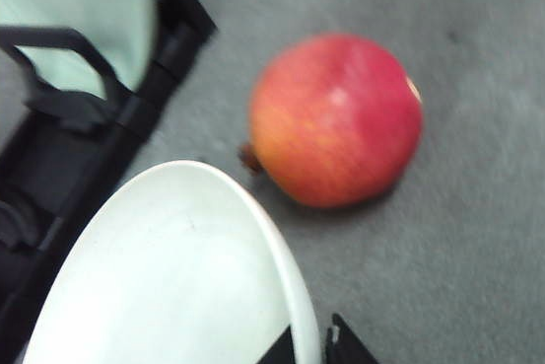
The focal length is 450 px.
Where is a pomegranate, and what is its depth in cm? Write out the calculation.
Pixel: (336, 119)
Edge pixels: (284, 191), (384, 49)
Size in the image = √((384 − 284)² + (191 − 49)²) = 174 px
True size ≈ 7.4 cm
Depth = focal length × true size / size in the image = 450 × 7.4 / 174 = 19.1 cm
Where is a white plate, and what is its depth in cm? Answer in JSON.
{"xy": [176, 323], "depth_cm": 19.9}
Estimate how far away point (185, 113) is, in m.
0.316
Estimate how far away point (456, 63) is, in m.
0.249
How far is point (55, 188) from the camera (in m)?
0.319
